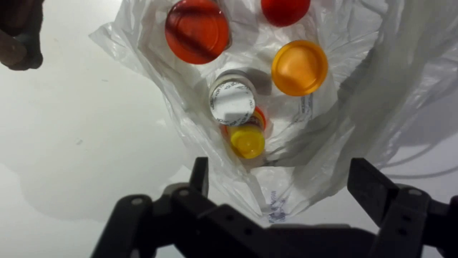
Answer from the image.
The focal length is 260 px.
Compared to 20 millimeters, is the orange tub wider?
Yes.
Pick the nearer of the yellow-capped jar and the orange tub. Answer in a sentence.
Pretty sure it's the orange tub.
